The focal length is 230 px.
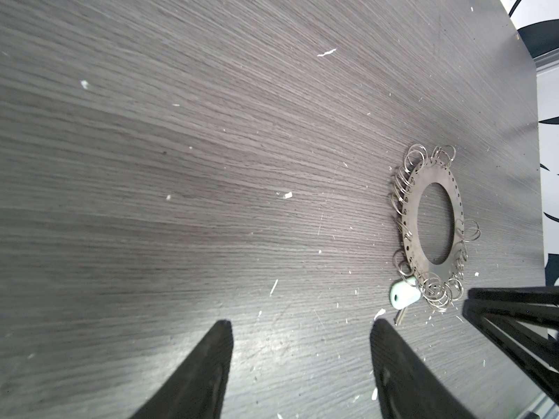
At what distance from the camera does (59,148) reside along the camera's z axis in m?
0.108

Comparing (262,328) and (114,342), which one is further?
(262,328)

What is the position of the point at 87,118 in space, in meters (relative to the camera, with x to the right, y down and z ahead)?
(-0.086, -0.039, 0.112)

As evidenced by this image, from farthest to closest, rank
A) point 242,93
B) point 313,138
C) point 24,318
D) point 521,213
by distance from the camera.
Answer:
point 521,213
point 313,138
point 242,93
point 24,318

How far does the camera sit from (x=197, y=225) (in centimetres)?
13.4

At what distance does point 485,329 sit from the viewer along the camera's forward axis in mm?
177

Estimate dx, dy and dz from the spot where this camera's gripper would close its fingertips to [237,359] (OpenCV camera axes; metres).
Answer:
(-0.032, 0.035, 0.048)

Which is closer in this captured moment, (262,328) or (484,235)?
(262,328)

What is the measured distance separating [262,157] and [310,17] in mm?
116

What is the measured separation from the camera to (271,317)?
15.5 centimetres

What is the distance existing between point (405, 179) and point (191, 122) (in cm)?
20.3

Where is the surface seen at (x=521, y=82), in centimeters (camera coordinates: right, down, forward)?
(53.8, -26.4, 46.4)

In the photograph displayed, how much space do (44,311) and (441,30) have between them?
0.441 metres

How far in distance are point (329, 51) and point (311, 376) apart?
0.234 m

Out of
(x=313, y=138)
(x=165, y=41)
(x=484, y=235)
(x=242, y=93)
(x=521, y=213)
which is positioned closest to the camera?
(x=165, y=41)

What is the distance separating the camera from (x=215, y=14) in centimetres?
14.0

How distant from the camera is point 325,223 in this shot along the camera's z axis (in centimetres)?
17.8

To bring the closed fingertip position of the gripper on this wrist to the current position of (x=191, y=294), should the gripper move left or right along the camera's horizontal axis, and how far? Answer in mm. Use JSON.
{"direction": "left", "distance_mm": 54}

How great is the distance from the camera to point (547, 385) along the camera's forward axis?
146mm

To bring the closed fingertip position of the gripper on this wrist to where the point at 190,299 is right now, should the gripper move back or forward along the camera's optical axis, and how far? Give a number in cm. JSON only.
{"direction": "forward", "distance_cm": 3.6}

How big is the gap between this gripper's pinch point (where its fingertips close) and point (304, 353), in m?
0.085

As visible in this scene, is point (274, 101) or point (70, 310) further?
point (274, 101)

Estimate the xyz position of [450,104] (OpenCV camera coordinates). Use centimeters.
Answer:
(22.8, -13.1, 28.7)

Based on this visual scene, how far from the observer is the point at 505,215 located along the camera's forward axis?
0.374 meters

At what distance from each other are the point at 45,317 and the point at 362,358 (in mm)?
201

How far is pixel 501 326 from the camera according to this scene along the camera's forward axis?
0.181 m

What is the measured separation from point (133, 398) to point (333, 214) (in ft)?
0.493
